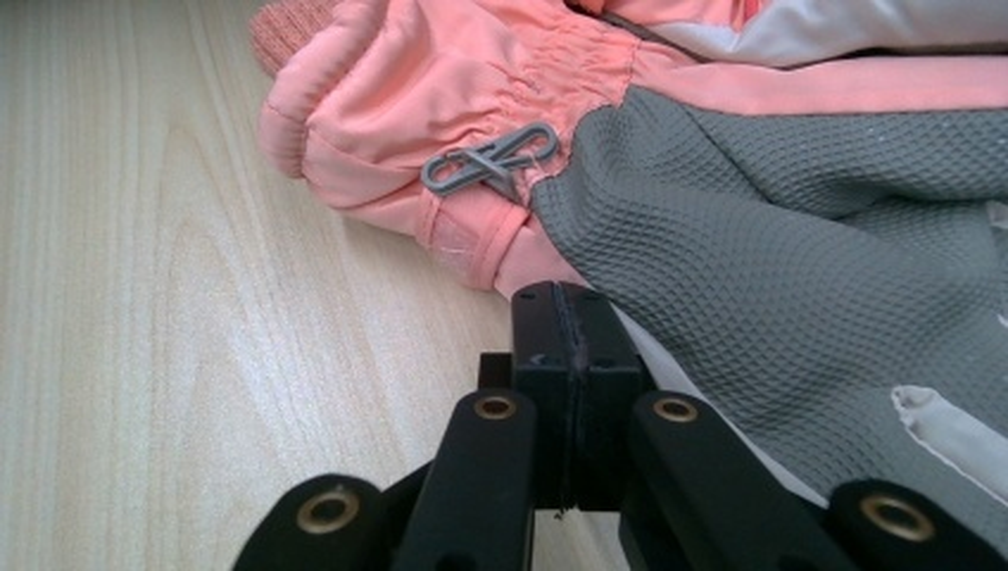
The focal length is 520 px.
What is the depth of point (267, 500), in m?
0.11
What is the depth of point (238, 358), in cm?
12.6
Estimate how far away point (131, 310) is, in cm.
13.4
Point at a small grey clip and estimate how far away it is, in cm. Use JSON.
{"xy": [488, 160], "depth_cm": 9.8}
